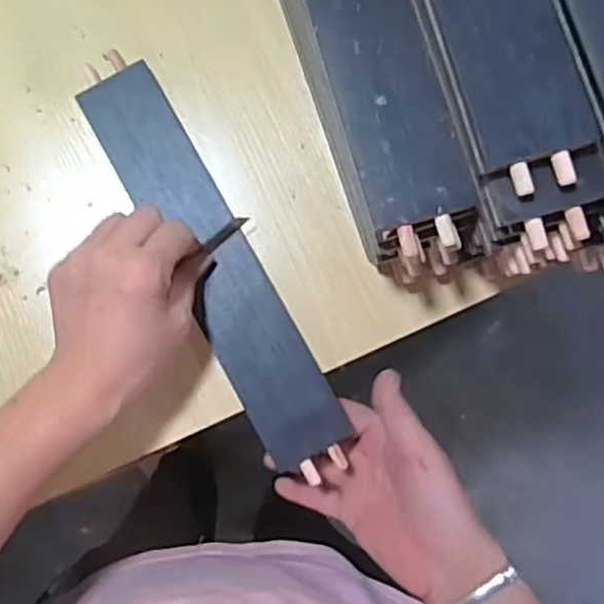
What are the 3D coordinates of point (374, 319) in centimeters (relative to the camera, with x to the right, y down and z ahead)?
(4.5, 1.0, 46.1)

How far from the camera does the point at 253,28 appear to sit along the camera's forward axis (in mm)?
471

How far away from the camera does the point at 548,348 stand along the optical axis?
1.337m

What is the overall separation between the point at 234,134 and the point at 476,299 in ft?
0.650

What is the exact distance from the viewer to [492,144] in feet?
1.101

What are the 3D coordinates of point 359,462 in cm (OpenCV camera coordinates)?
(3.5, 10.6, 46.8)

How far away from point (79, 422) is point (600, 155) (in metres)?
0.299

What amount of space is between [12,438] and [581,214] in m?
0.308

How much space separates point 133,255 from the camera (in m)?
0.364

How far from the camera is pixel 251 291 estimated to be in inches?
17.45

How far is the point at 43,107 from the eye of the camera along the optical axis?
457 millimetres

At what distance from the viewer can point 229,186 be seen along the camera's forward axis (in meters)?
0.464

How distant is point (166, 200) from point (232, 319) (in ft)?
0.300

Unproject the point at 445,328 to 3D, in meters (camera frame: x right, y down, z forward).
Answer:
(0.252, 0.045, 1.274)

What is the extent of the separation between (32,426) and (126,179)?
17.8cm

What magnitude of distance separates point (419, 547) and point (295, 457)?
8.8 centimetres

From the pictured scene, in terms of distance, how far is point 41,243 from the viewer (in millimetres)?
449

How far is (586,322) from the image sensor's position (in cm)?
136.0
